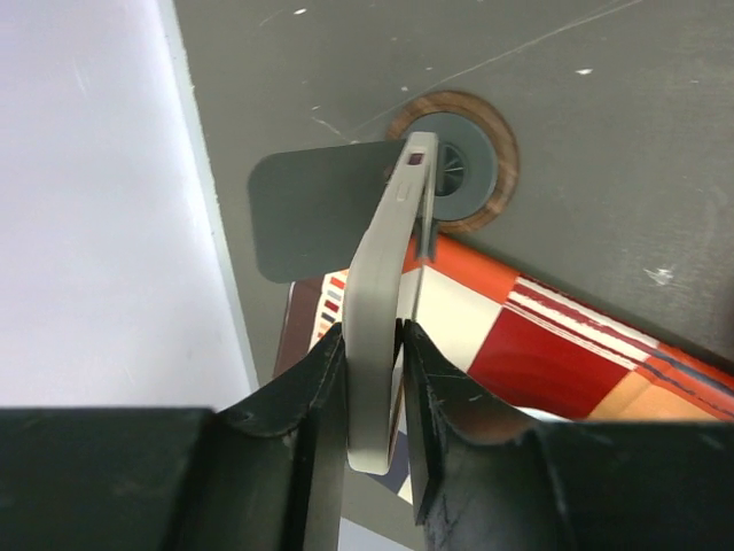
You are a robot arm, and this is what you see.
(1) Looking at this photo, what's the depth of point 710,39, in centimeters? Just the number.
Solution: 21.2
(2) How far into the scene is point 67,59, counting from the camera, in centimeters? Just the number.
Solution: 31.8
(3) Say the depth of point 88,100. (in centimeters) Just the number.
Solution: 33.6
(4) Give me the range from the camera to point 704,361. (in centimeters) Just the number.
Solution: 27.8
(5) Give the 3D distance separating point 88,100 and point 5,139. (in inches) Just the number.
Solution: 2.6
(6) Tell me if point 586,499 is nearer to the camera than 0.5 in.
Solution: nope
